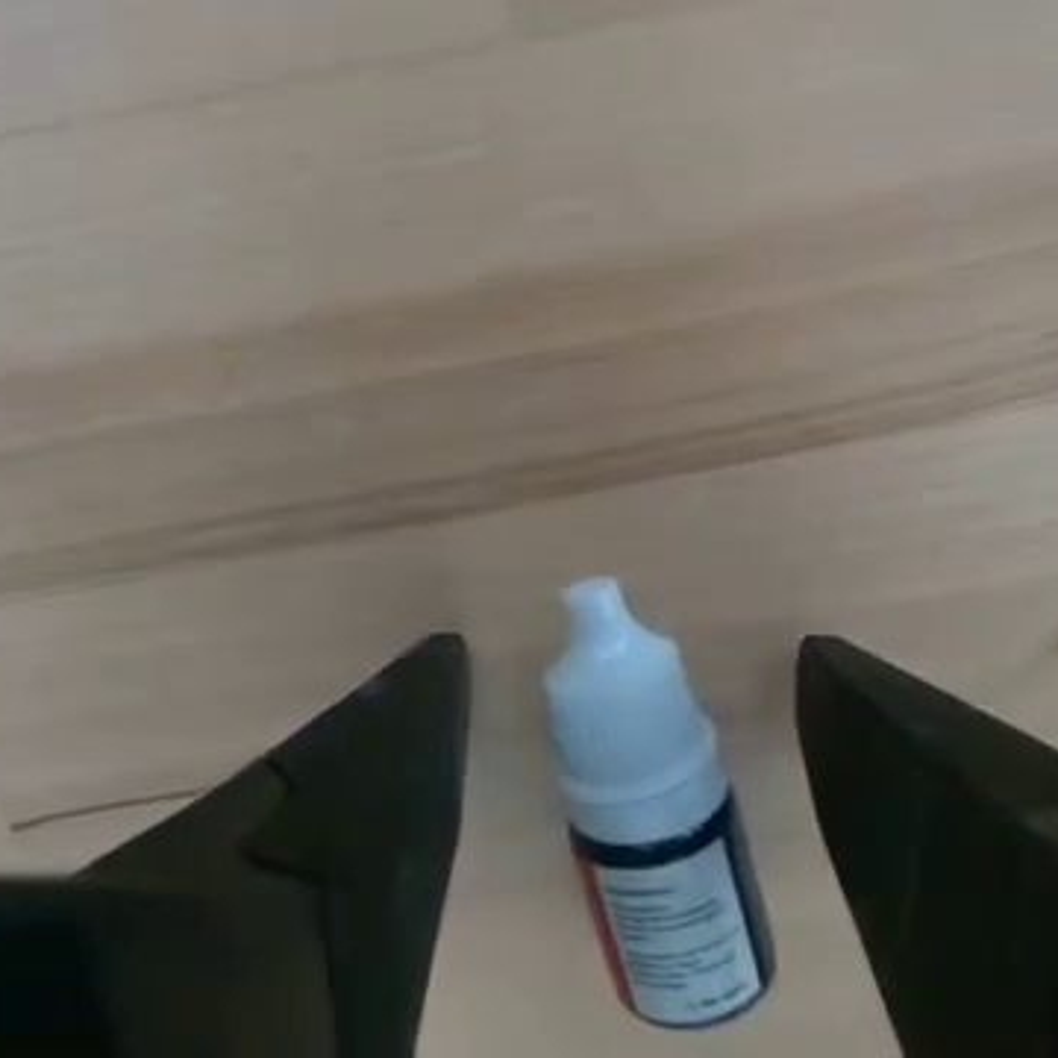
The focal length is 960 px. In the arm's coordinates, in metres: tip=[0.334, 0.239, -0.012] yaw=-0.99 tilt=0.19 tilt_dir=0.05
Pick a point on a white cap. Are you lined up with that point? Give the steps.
White cap: pixel (636, 747)
Where the gripper would land: (608, 690)
Gap right in the picture ≈ -0.001 m
Gap up in the picture ≈ 0.002 m
Picture right, in the arm's axes = (cos(yaw), sin(yaw)) = (cos(-0.99), sin(-0.99)) = (0.549, -0.836)
Picture up, in the arm's axes = (-sin(yaw), cos(yaw)) = (0.836, 0.549)
Move = gap right × picture right + gap up × picture up = -0.001 × (0.549, -0.836) + 0.002 × (0.836, 0.549) = (0.001, 0.002) m
Goal = tip + move = (0.334, 0.239) + (0.001, 0.002) = (0.335, 0.241) m
Distance to move = √(0.001² + 0.002²) = 0.002 m
Lined up (within 0.02 m)? 0.002 < 0.02, so yes
